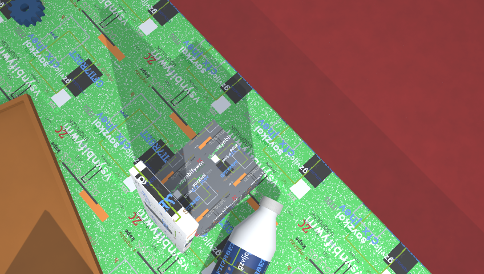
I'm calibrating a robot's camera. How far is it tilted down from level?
79 degrees.
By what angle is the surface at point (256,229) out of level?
28 degrees.
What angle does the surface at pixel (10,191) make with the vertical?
90 degrees.
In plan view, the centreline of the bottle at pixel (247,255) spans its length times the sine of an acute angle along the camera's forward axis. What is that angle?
63 degrees.
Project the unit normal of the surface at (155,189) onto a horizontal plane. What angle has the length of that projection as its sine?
12 degrees.
